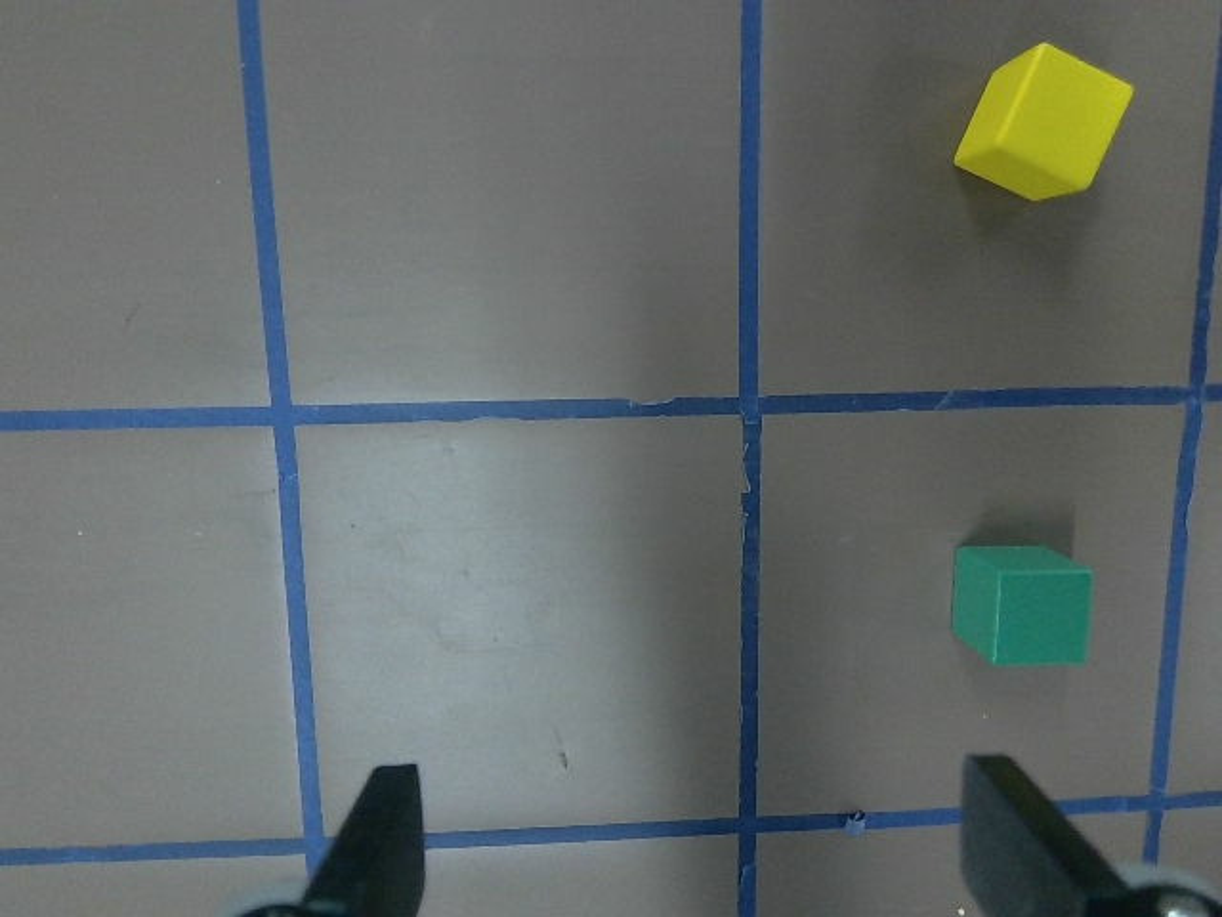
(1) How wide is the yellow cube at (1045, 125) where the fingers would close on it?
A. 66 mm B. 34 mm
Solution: A. 66 mm
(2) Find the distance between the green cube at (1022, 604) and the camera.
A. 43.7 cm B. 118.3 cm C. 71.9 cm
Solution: A. 43.7 cm
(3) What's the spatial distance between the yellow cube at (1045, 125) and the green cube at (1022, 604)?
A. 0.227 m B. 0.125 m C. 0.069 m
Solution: A. 0.227 m
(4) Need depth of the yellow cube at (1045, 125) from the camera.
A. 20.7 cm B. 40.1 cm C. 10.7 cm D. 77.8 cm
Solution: B. 40.1 cm
